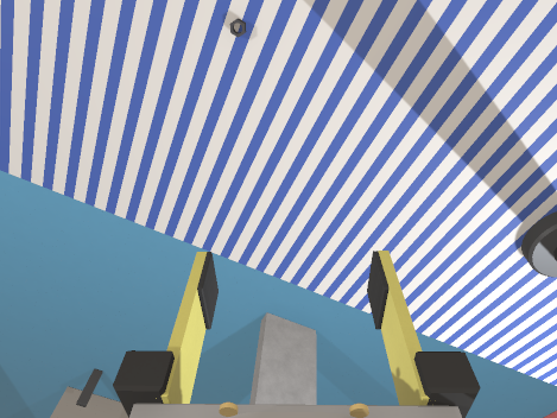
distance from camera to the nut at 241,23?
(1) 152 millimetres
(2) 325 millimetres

2

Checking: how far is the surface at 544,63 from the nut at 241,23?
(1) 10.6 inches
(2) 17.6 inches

1

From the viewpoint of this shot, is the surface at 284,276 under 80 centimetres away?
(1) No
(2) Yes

2

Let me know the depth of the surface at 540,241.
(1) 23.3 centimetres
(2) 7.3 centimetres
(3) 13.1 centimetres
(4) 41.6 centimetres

4

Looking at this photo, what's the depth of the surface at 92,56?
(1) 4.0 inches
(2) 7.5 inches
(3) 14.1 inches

3

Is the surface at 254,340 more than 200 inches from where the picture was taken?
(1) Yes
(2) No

2

